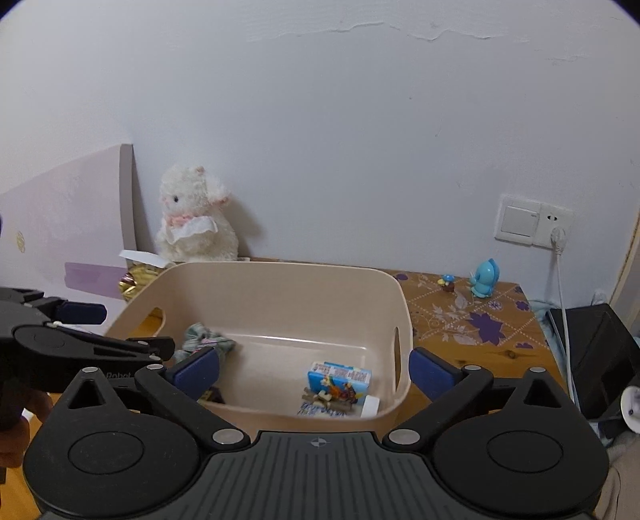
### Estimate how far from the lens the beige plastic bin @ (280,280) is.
about 372 millimeters

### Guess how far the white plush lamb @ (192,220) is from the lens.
about 496 millimeters

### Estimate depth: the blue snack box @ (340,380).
about 293 millimeters

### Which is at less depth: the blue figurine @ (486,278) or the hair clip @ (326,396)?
the hair clip

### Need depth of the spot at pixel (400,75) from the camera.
about 401 millimeters

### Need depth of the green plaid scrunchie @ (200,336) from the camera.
about 365 millimeters

